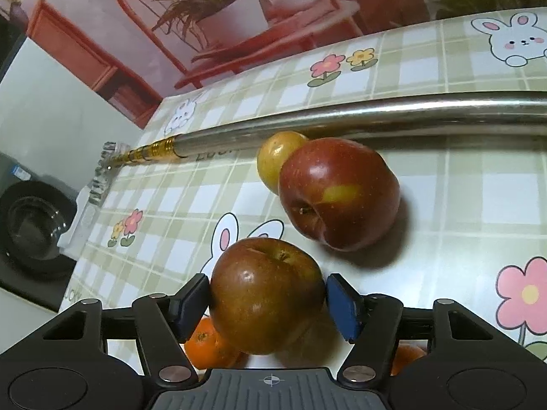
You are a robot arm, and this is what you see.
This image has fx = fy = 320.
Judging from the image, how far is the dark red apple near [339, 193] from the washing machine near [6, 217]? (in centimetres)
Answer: about 151.5 centimetres
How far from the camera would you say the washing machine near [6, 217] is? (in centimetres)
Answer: about 104.7 centimetres
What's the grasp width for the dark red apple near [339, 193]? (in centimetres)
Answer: about 7.0 centimetres
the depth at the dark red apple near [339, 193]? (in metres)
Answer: about 0.154 metres
